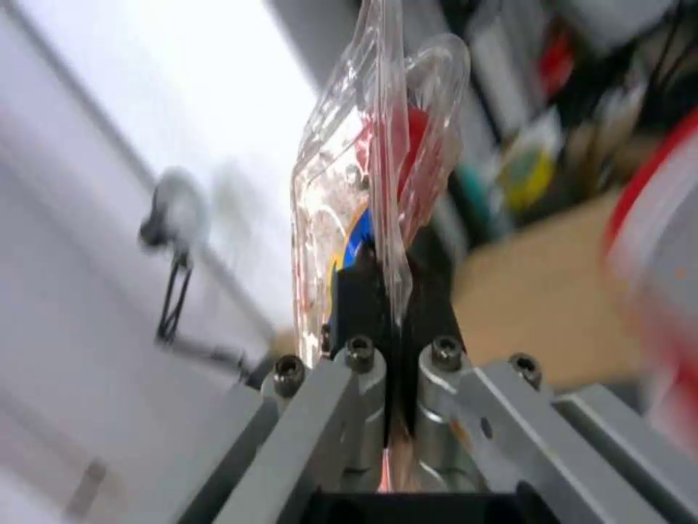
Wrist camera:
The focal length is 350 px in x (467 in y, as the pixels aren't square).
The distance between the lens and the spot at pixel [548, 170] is 34.8 inches.
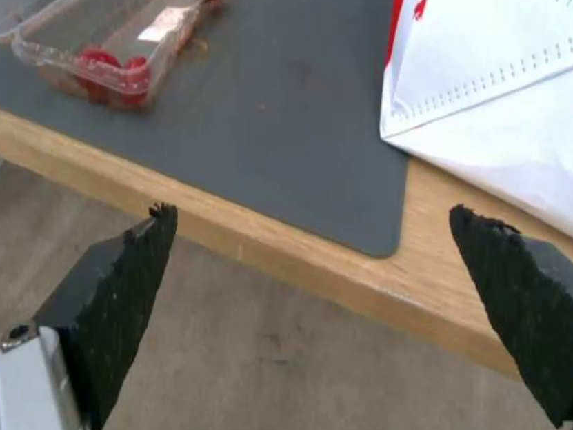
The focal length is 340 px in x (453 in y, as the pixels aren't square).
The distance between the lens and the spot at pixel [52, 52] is 8.9 inches.
